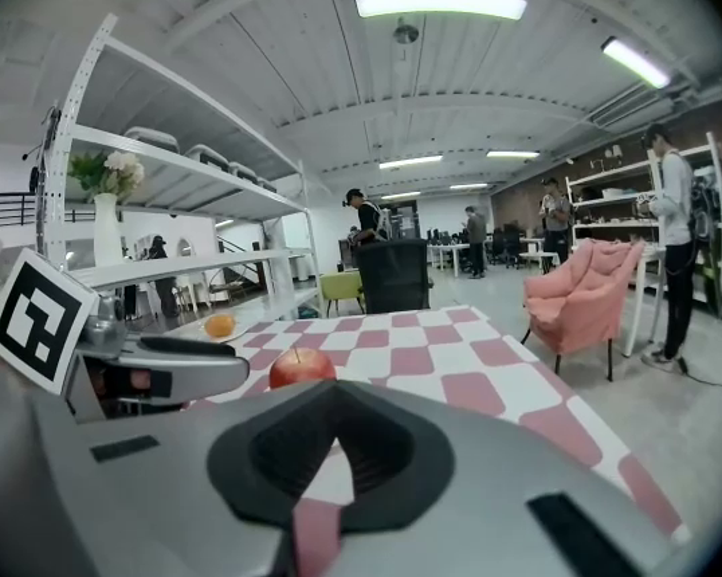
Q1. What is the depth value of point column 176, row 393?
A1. About 0.09 m.

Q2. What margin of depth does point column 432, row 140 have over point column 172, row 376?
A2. About 3.10 m.

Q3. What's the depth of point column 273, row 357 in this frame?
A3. About 0.37 m.

